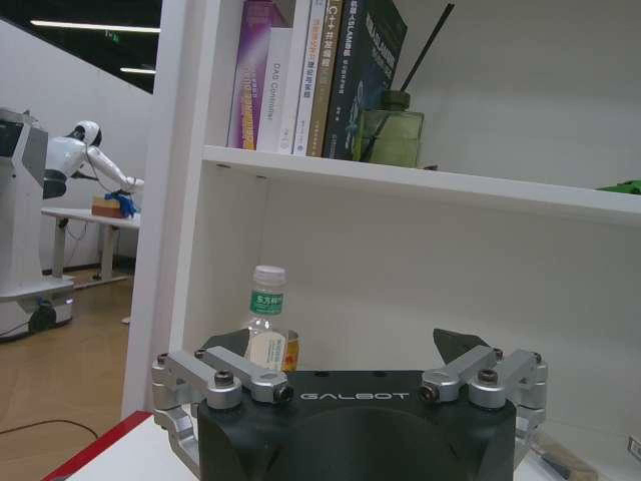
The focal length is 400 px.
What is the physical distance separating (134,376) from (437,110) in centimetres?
77.5

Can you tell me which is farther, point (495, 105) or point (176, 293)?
point (495, 105)

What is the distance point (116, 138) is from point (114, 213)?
5.566ft

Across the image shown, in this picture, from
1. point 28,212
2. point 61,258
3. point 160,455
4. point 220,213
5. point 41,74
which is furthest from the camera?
point 41,74

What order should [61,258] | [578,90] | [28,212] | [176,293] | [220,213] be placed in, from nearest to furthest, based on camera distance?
[176,293], [220,213], [578,90], [28,212], [61,258]

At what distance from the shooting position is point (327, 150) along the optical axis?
1.645 feet

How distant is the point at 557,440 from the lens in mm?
572

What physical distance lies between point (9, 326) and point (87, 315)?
64.6cm

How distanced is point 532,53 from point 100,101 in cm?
459.1

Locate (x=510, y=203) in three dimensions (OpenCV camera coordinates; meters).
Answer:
(0.239, -0.052, 0.494)

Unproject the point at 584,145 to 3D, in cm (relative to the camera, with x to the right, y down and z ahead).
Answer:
(40.6, -15.3, 60.1)

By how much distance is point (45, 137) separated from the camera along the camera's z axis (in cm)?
234.0

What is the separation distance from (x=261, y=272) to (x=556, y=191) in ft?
1.120

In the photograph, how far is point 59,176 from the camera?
100.15 inches

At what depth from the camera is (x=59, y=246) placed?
324.0cm

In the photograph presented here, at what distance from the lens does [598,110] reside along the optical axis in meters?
0.594

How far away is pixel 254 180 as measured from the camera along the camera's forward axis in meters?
0.650

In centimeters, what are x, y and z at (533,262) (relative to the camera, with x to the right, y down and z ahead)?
(33.9, 2.7, 62.5)

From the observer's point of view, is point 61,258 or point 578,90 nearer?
point 578,90

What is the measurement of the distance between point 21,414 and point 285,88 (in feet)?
6.297

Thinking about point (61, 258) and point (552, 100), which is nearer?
point (552, 100)

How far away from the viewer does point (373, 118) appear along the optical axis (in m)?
0.549

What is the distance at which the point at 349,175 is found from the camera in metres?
0.449
